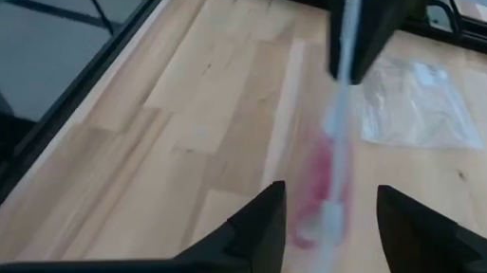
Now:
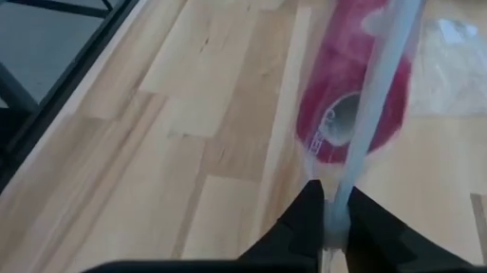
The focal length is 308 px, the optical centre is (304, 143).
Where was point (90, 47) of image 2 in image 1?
[98, 61]
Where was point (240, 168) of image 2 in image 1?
[239, 183]
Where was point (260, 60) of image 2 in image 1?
[259, 86]
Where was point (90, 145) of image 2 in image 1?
[97, 154]
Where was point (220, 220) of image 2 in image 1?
hidden
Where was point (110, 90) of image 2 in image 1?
[117, 103]
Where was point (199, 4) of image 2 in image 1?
[204, 29]
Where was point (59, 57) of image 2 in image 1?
[67, 67]
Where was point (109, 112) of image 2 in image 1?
[116, 123]
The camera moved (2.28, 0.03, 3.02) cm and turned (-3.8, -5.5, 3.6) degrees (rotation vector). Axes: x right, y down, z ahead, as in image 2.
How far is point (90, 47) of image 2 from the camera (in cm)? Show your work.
Same point in image 1: (98, 61)
Lens distortion: small
Corrected for the turn = (98, 61) rotated by (3.8, 5.5, -3.6) degrees = (130, 56)
Disparity in x = 130 − 90 = 40 px
Pixels from centre = 130 − 304 = -174 px
Depth = (focal length × move right − pixels from centre × move ahead) / disparity = (308 × 2.28 − (-174) × 3.02) / 40 = (702.24 − (-525.48)) / 40 = 1227.72 / 40 = 30.7 cm
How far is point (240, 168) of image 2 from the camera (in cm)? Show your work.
Same point in image 1: (239, 183)
Lens distortion: small
Corrected for the turn = (239, 183) rotated by (3.8, 5.5, -3.6) degrees = (272, 165)
Disparity in x = 272 − 240 = 32 px
Pixels from centre = 272 − 304 = -32 px
Depth = (focal length × move right − pixels from centre × move ahead) / disparity = (308 × 2.28 − (-32) × 3.02) / 32 = (702.24 − (-96.64)) / 32 = 798.88 / 32 = 25.0 cm
